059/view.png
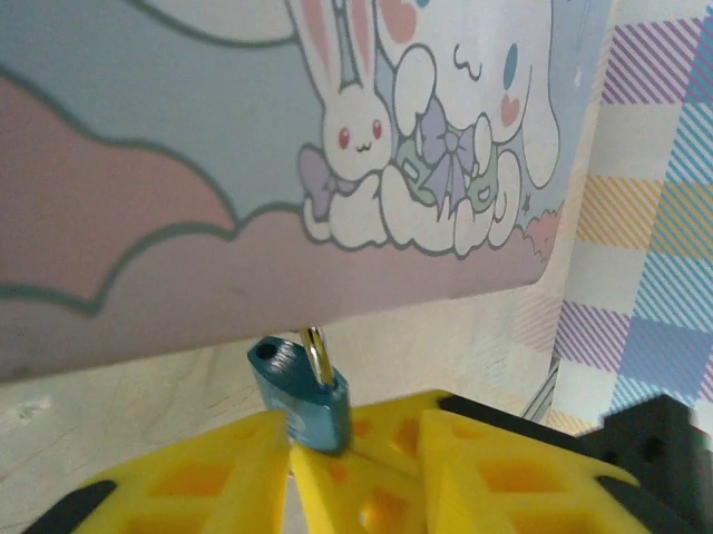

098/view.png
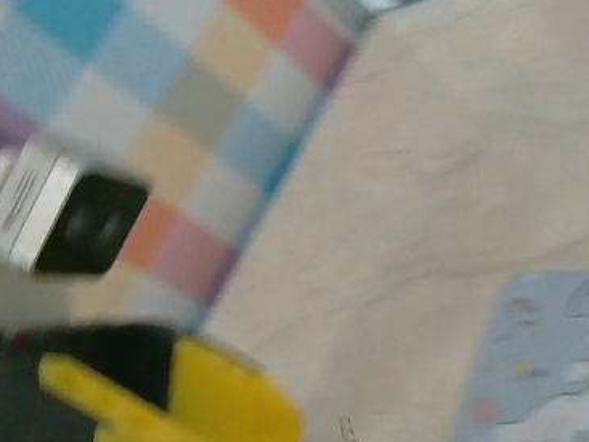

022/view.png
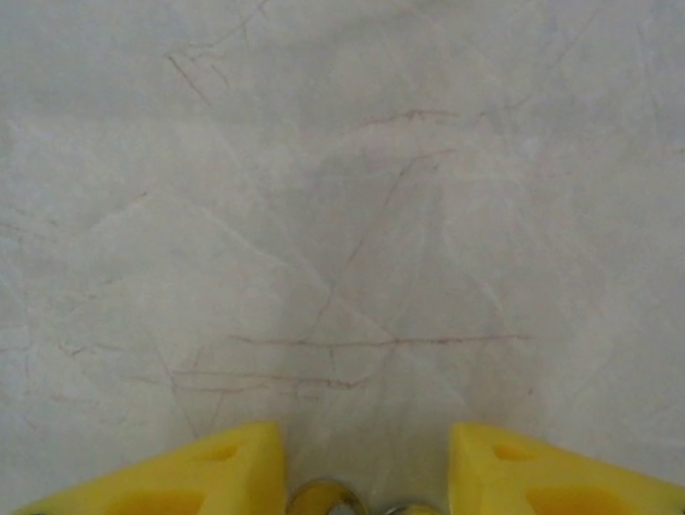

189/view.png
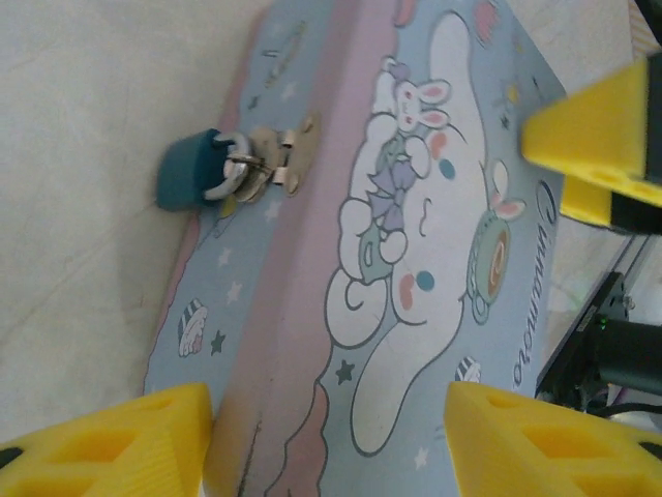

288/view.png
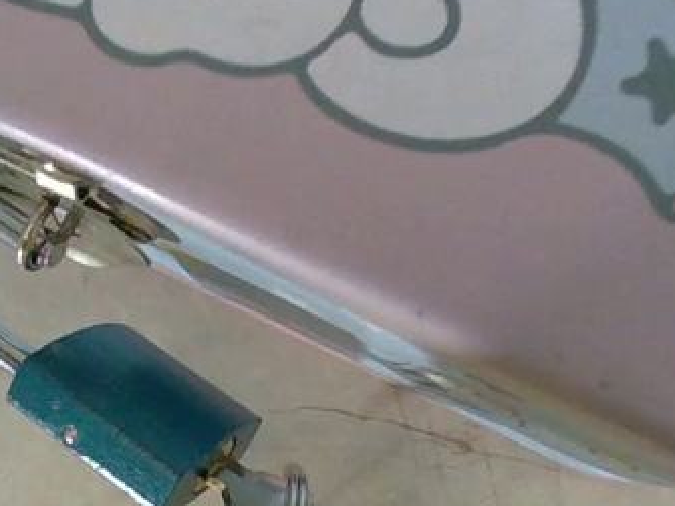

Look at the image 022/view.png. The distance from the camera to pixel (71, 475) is 96 mm.
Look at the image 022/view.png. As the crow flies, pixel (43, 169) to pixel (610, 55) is 92 mm.
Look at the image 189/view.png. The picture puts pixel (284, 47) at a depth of 126 mm.
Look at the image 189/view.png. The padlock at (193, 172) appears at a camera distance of 117 mm.
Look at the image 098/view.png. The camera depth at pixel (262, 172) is 885 mm.
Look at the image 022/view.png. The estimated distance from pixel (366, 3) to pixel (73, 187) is 55 mm.
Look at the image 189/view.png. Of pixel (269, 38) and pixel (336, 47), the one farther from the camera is pixel (269, 38).
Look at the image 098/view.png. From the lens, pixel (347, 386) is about 505 mm away.
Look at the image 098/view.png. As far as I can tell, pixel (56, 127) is 754 mm from the camera.
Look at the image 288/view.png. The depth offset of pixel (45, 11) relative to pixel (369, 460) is -56 mm.
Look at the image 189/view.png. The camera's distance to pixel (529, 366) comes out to 153 mm.
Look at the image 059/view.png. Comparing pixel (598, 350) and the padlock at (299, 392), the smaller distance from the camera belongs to the padlock at (299, 392).
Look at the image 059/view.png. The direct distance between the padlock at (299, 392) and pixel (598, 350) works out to 634 mm.
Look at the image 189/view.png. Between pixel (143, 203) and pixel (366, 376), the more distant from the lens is pixel (143, 203).
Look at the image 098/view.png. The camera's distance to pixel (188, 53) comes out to 829 mm.
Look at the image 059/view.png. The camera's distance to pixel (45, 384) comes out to 99 mm.
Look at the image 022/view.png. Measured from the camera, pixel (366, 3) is 90 mm away.
